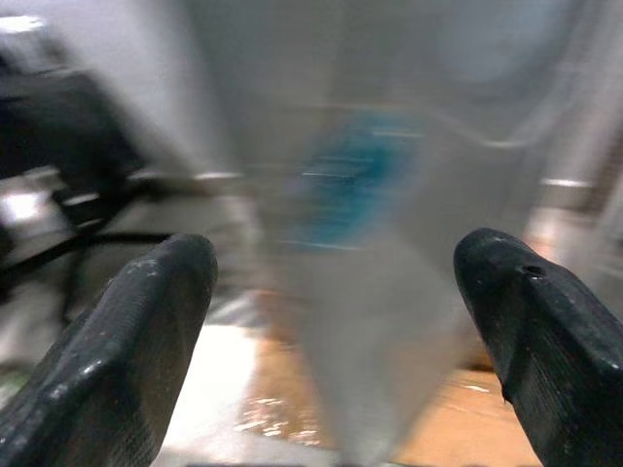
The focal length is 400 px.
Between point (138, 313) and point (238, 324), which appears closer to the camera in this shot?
point (138, 313)

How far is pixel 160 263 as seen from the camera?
0.075 metres

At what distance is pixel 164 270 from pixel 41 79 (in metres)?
1.033

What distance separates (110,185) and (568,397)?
38.12 inches

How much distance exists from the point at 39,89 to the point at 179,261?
3.241 feet

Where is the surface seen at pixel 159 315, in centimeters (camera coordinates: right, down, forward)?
(-2.6, 1.4, 6.7)

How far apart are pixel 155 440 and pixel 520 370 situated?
0.225 feet

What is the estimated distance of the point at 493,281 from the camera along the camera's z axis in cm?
8.4

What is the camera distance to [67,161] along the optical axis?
0.844 metres

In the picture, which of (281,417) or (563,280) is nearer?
(563,280)

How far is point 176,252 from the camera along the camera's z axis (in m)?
0.081

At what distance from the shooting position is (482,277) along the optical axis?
0.290ft

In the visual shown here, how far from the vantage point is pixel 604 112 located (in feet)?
2.862

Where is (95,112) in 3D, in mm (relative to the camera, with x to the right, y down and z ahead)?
(-489, -272, 899)

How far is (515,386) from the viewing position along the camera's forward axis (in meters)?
0.077

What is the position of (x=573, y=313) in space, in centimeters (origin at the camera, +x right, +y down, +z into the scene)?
(4.2, 1.3, 6.3)

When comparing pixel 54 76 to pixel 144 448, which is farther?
pixel 54 76

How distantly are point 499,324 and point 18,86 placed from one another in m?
1.045

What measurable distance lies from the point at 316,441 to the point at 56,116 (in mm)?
853

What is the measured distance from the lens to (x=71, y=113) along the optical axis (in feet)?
2.797

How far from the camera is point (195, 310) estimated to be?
0.087 m
